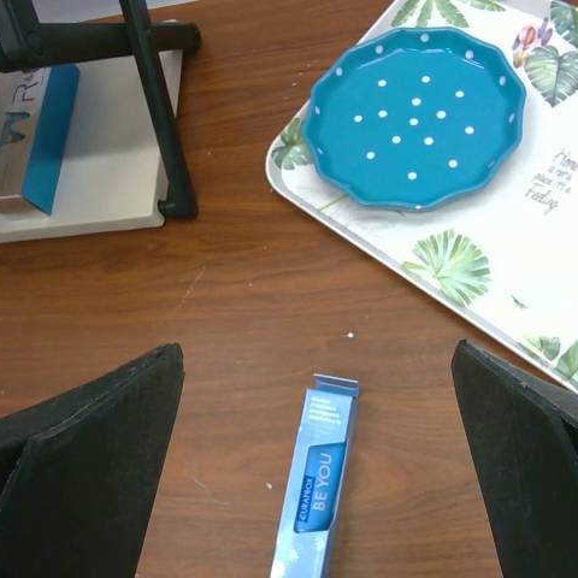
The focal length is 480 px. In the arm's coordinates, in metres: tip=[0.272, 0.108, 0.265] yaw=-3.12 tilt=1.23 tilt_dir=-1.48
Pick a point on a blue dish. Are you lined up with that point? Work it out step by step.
Blue dish: pixel (413, 123)
Going straight down, the gripper lands at: (383, 423)
Offset right in the image ≈ 0.043 m
Offset up in the image ≈ 0.263 m
Image right, in the arm's axes = (cos(yaw), sin(yaw)) = (cos(-3.12), sin(-3.12)) = (-1.000, -0.022)
Image up, in the arm's axes = (-sin(yaw), cos(yaw)) = (0.022, -1.000)
Move = offset right · image right + offset up · image up = 0.043 · (-1.000, -0.022) + 0.263 · (0.022, -1.000) = (-0.037, -0.264) m
New position = tip + move = (0.272, 0.108) + (-0.037, -0.264) = (0.235, -0.156) m
Length of the move = √((-0.037)² + (-0.264)²) = 0.267 m
Lined up (within 0.02 m)? 0.267 ≥ 0.02, so no
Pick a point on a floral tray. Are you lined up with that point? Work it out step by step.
Floral tray: pixel (566, 258)
Going straight down, the gripper lands at: (383, 423)
Offset right in the image ≈ 0.155 m
Offset up in the image ≈ 0.125 m
Image right, in the arm's axes = (cos(yaw), sin(yaw)) = (cos(-3.12), sin(-3.12)) = (-1.000, -0.022)
Image up, in the arm's axes = (-sin(yaw), cos(yaw)) = (0.022, -1.000)
Move = offset right · image right + offset up · image up = 0.155 · (-1.000, -0.022) + 0.125 · (0.022, -1.000) = (-0.152, -0.128) m
New position = tip + move = (0.272, 0.108) + (-0.152, -0.128) = (0.120, -0.020) m
Length of the move = √((-0.152)² + (-0.128)²) = 0.199 m
Lined up (within 0.02 m)? 0.199 ≥ 0.02, so no
